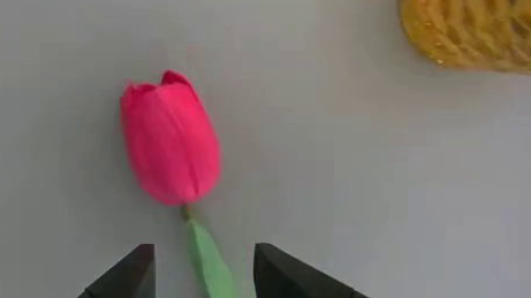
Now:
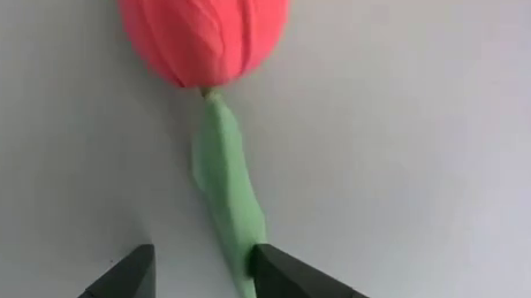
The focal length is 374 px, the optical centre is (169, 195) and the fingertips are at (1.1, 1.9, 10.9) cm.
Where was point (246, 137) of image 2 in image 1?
[215, 237]
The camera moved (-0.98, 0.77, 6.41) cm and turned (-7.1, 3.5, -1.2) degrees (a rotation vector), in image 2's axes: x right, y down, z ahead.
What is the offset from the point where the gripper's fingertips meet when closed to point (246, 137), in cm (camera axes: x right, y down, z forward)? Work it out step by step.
Same point in image 1: (215, 237)
Lens distortion: small
Corrected for the turn = (215, 237) rotated by (7.1, -3.5, 1.2) degrees = (191, 191)
Shift in x = 191 - 246 = -55 px
Pixels from centre = 191 - 169 = 22 px
Depth = (focal length × move right - pixels from centre × move ahead) / shift = (374 × (-0.98) - 22 × 6.41) / (-55) = (-366.52 - 141.02) / (-55) = -507.54 / (-55) = 9.2 cm
Right of the camera = (x - centre x) × depth / focal length = (246 - 169) × 9.2 / 374 = 1.9 cm
Down from the camera = (y - centre y) × depth / focal length = (137 - 195) × 9.2 / 374 = -1.4 cm
Offset = (right, down, depth) - fingertips = (1.9, -1.4, 9.2) - (1.1, 1.9, 10.9) = (0.8, -3.3, -1.7) cm
If I closed now, would that point be between the fingertips? no
